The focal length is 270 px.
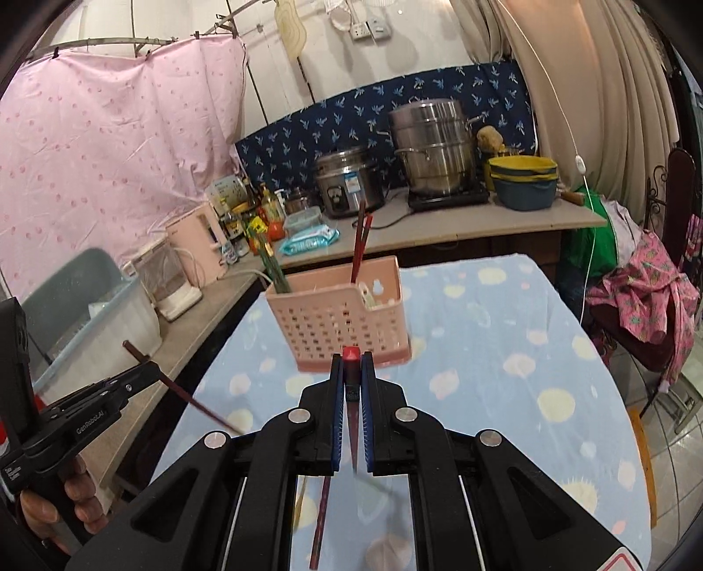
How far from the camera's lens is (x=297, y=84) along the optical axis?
1.053m

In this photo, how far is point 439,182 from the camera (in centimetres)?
81.1

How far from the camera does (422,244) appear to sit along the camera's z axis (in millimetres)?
702

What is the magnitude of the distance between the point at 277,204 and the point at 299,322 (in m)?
0.959

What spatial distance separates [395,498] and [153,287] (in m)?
0.868

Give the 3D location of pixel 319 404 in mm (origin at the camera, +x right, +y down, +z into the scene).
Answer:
(-12, 37, 87)

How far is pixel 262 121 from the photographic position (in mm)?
1191

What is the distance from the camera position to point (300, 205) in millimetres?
1193

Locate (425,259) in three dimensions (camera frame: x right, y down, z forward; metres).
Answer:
(0.216, -0.107, 0.799)

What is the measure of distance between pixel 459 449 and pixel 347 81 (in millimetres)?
1434

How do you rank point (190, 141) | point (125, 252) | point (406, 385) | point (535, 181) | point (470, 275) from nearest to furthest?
point (406, 385), point (470, 275), point (535, 181), point (125, 252), point (190, 141)

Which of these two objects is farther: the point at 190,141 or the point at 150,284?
the point at 190,141

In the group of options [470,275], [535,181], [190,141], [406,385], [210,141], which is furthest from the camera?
[210,141]

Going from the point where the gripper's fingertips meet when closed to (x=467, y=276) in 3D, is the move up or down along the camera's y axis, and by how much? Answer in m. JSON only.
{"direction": "up", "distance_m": 0.075}

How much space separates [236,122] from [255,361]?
1296mm

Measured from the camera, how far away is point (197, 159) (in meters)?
0.983

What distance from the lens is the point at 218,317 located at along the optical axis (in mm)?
605

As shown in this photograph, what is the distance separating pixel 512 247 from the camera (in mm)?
745

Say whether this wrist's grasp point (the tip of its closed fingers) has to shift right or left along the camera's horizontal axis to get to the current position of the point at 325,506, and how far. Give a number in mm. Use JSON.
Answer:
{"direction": "left", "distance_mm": 32}

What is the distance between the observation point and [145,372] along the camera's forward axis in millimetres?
163

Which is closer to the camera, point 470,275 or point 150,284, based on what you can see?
point 470,275

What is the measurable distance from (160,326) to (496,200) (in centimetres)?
114.8

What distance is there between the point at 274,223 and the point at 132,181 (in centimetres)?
61.4

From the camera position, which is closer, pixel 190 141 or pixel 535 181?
pixel 535 181

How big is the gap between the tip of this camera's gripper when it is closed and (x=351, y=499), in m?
0.218

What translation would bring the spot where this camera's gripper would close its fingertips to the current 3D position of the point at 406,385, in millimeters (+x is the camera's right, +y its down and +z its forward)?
(71, 87, 226)

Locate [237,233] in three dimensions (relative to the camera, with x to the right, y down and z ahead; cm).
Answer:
(-49.8, -26.7, 107.8)
